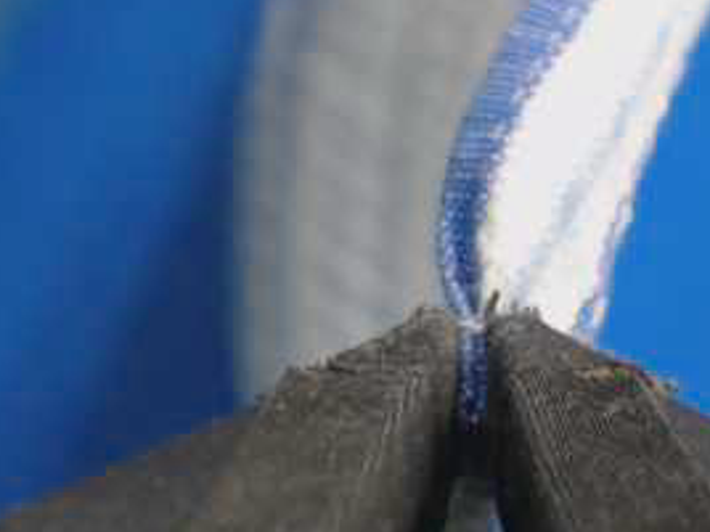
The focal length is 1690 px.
Question: Depth to point (324, 509), please. [cm] Roughly is fine. Just the number.
Answer: 11

Question: Can you estimate how far point (147, 154) is from point (692, 207), in cm? Roughly is fine. Just the number.
Answer: 13

Question: please estimate depth for point (147, 154)
[cm] Roughly is fine. Just the number.
Answer: 40

Question: Less than 50 centimeters between the lens and point (247, 371)? (yes/no)
Answer: Yes

Question: What distance is there between point (618, 276) and point (388, 181), in cm? Roughly is fine. Just the number.
Answer: 6

Question: Camera distance of point (618, 276), in cm? Roughly is fine. Just the number.
Answer: 36

Question: Next: point (388, 181) or point (666, 483), which is closer to the camera?
Answer: point (666, 483)

